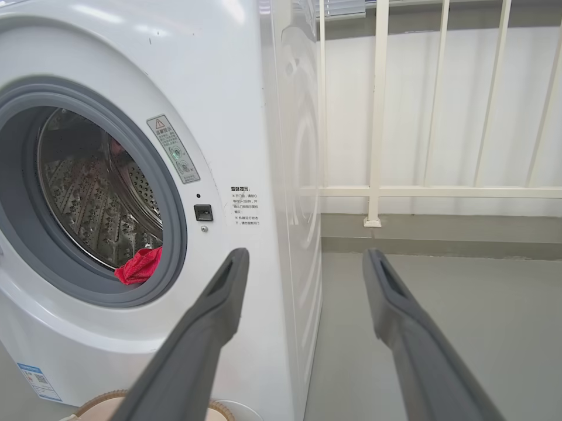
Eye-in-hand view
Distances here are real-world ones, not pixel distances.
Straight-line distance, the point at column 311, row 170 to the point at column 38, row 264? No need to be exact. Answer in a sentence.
The 3D distance between the point at column 311, row 170 and the point at column 38, row 264 comes to 520 mm.
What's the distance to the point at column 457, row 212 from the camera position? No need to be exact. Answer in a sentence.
The distance between the lens and the point at column 457, row 212 is 1322 mm.
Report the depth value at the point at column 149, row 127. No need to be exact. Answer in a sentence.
In this image, the depth of the point at column 149, row 127 is roughly 356 mm.
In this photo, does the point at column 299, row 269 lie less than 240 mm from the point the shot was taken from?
No.
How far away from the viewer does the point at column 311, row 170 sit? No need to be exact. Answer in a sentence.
The point at column 311, row 170 is at a depth of 619 mm.
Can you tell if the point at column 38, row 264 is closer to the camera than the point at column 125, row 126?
No.
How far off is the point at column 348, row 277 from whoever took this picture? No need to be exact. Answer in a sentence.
The z-distance from the camera to the point at column 348, row 277 is 1044 mm.
